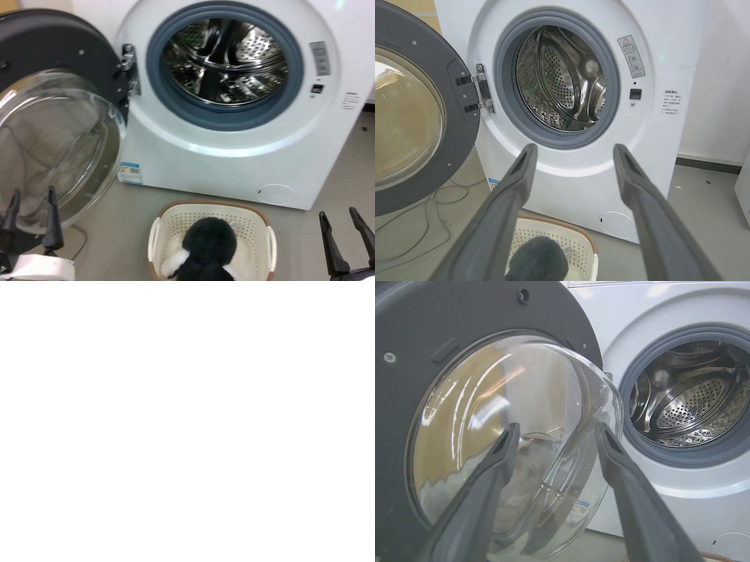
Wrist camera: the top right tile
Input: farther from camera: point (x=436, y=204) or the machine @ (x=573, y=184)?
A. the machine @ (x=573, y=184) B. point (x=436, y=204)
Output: B
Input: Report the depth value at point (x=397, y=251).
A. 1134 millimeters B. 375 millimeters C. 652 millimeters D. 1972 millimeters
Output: C
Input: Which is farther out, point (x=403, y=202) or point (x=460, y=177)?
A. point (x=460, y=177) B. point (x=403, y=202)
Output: A
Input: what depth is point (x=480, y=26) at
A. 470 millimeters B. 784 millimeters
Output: A
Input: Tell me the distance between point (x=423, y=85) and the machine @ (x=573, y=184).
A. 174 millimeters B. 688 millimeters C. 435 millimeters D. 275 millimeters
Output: C
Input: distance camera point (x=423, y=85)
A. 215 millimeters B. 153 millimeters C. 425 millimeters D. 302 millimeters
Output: C
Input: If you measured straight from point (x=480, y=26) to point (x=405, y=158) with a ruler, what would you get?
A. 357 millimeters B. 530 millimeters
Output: A
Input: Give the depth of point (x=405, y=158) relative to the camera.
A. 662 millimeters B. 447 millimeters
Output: B
